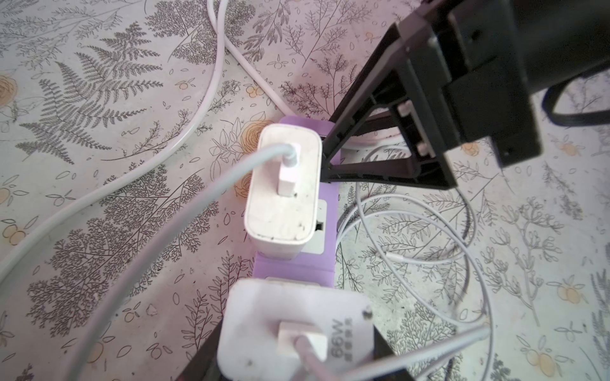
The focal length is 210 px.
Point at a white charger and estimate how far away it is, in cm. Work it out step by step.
Pixel: (280, 213)
Endpoints: (250, 185), (318, 198)
Apparent size = sqrt((318 - 250)**2 + (198 - 185)**2) = 69 px
True size ~ 2.7 cm
Distance = focal length * true size / apparent size = 210 * 2.7 / 69 = 8.2 cm
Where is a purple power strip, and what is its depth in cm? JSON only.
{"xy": [310, 267], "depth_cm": 11.6}
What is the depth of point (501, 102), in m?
0.078
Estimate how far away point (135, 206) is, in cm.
16.0
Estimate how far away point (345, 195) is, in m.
0.178
